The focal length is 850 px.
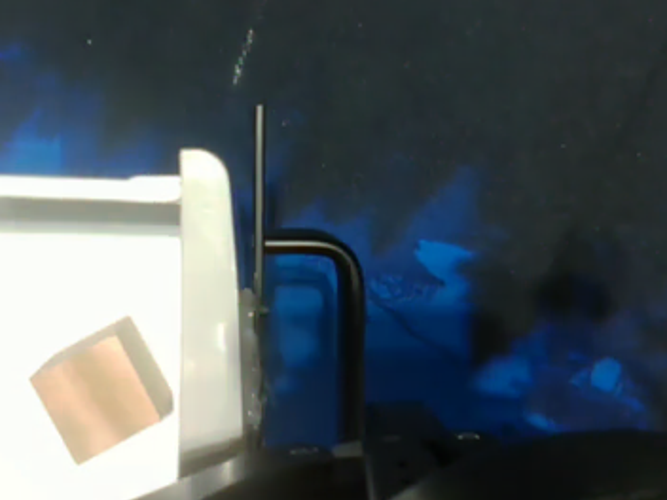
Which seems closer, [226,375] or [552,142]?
[226,375]

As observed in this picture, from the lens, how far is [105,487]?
281 mm

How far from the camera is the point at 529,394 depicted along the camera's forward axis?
15.50 inches

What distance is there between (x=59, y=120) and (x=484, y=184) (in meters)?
0.189

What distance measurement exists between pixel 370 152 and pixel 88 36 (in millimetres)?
134

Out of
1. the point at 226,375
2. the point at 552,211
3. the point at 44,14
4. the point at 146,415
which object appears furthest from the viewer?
the point at 552,211

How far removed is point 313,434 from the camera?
38.9 centimetres

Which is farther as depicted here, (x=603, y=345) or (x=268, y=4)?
(x=603, y=345)

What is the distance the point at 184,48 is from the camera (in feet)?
1.209

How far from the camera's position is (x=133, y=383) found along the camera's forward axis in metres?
0.252

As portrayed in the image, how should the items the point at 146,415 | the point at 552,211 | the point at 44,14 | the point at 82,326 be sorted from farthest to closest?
the point at 552,211 > the point at 44,14 > the point at 82,326 > the point at 146,415

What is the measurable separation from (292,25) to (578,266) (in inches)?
6.47

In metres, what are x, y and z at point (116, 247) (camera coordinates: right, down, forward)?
(-0.071, -0.001, 0.274)

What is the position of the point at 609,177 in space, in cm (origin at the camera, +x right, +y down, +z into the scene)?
(12.0, -3.2, 38.7)

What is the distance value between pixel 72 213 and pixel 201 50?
130 mm

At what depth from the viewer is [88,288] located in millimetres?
275

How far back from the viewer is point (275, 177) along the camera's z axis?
37.7cm

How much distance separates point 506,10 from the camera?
37.7 centimetres

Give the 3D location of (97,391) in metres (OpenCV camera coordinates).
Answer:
(-0.070, 0.042, 0.251)

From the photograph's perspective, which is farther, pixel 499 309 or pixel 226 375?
pixel 499 309

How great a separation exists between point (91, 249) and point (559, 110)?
0.216 meters

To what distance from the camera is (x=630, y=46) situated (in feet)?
1.255

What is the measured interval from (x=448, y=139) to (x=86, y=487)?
0.685 feet
